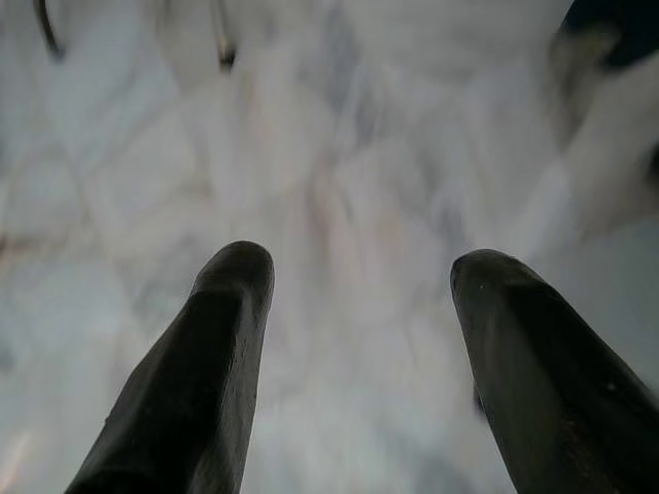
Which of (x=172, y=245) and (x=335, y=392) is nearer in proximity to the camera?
(x=335, y=392)

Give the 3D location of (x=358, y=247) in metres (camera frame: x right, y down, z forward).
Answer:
(0.041, 0.002, 0.694)

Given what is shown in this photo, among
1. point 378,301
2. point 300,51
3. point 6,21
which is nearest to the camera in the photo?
point 378,301

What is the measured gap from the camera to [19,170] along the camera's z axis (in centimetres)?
87.4

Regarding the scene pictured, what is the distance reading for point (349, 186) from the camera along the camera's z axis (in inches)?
28.13

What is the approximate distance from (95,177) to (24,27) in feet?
1.262

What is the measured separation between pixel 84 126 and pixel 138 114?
12.2 cm

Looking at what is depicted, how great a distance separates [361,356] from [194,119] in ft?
1.791

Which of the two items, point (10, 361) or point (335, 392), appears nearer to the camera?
point (335, 392)

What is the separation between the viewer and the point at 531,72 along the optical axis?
752 millimetres

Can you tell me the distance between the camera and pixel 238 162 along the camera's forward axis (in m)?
0.786

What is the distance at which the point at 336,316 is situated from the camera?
2.270 feet

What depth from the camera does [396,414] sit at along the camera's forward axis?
658 millimetres

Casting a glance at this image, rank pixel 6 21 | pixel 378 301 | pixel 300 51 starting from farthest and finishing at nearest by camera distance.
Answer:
pixel 6 21
pixel 300 51
pixel 378 301

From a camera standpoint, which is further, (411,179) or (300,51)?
(300,51)

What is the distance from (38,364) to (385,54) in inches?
35.82

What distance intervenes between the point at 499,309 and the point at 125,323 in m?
0.860

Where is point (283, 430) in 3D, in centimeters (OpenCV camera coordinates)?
(-8.5, 30.8, 69.7)

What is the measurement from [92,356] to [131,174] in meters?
0.366

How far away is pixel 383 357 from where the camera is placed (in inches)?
26.33

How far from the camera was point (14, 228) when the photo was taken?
2.853 ft

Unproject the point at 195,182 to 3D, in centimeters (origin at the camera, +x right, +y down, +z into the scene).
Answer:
(-26.6, -12.2, 80.0)

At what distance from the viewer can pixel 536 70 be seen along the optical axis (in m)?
0.754
